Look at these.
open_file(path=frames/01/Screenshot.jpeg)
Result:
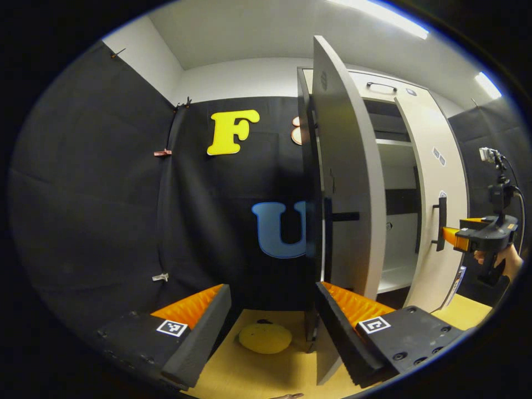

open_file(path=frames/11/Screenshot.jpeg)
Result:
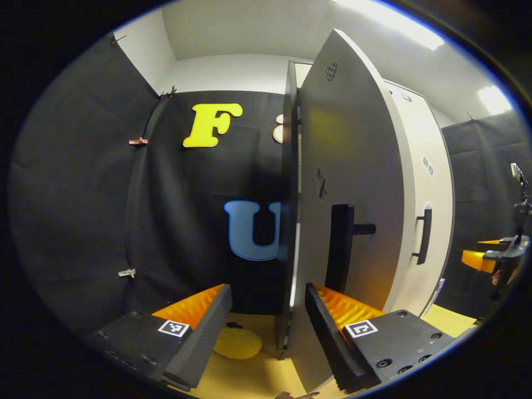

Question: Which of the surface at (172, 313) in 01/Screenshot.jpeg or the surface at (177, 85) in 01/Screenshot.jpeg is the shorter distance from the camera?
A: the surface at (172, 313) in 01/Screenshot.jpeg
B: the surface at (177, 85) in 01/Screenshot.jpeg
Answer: A

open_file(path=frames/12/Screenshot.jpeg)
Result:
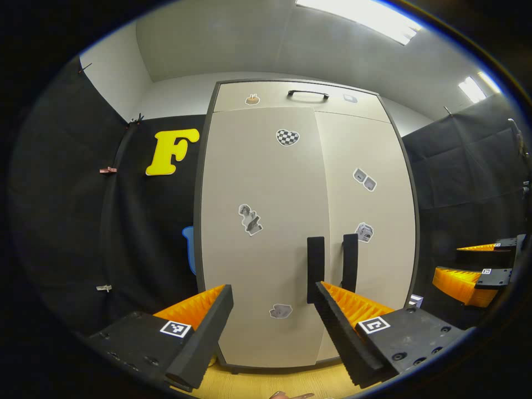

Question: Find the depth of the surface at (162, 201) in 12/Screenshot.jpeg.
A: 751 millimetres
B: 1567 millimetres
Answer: A

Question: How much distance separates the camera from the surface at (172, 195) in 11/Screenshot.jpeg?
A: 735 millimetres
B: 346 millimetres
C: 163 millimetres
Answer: A

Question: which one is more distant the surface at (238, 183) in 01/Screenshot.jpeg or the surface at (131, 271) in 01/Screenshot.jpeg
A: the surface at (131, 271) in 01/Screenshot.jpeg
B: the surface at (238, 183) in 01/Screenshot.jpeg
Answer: B

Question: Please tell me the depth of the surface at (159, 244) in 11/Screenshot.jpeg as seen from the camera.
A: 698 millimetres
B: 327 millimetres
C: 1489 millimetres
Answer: A

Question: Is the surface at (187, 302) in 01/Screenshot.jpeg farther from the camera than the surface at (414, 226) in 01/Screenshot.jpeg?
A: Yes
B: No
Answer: B

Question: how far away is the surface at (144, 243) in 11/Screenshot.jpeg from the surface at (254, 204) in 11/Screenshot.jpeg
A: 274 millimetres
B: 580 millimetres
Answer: B

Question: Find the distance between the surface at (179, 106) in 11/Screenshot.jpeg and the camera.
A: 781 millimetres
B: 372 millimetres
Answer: A

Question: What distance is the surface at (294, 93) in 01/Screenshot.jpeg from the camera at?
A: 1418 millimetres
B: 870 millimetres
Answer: B

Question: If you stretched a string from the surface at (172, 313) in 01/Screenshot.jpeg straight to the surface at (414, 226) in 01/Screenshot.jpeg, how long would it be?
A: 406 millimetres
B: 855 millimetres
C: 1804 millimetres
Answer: B

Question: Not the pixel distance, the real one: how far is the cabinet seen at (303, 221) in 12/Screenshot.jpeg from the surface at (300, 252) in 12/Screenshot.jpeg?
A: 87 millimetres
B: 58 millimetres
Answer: B

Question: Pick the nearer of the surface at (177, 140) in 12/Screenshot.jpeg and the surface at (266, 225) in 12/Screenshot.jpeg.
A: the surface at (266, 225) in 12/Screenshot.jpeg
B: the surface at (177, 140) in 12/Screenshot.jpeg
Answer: A

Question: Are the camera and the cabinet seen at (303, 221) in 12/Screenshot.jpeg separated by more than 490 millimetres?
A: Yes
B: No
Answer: B

